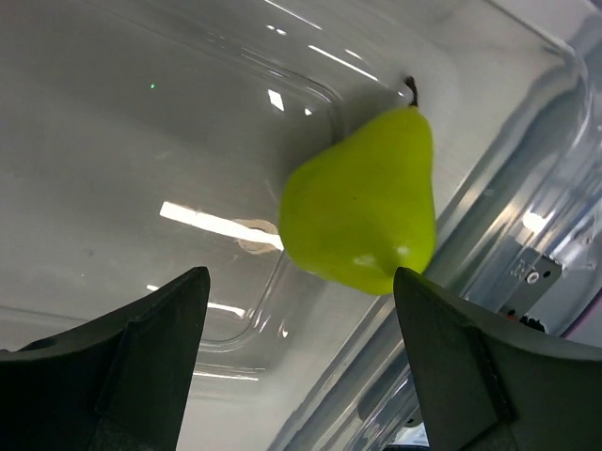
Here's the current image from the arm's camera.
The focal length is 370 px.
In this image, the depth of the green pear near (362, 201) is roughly 14.6 centimeters.
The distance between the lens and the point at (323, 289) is 25.2 centimeters.
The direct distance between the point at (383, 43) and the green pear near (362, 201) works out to 8.8 centimeters.
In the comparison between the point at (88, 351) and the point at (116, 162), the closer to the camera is the point at (88, 351).
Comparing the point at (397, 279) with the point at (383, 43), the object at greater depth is the point at (383, 43).
